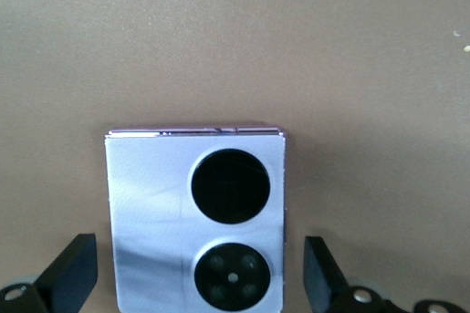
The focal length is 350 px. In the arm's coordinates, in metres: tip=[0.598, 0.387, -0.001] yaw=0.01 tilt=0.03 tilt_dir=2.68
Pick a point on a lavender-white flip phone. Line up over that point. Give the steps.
Lavender-white flip phone: at (195, 222)
Spot straight below the gripper: (203, 245)
Offset right in the image: about -0.002 m
Offset up in the image: about 0.016 m
Image right, in the arm's axes = (cos(yaw), sin(yaw)) = (cos(0.01), sin(0.01)) = (1.000, 0.010)
Image up, in the arm's axes = (-sin(yaw), cos(yaw)) = (-0.010, 1.000)
Move = offset right * image right + offset up * image up = -0.002 * (1.000, 0.010) + 0.016 * (-0.010, 1.000) = (-0.002, 0.016) m
Goal = tip + move = (0.598, 0.387) + (-0.002, 0.016) = (0.596, 0.403) m
Distance to move = sqrt((-0.002)^2 + 0.016^2) = 0.016 m
Lined up before moving (within 0.02 m)? 0.016 < 0.02, so yes
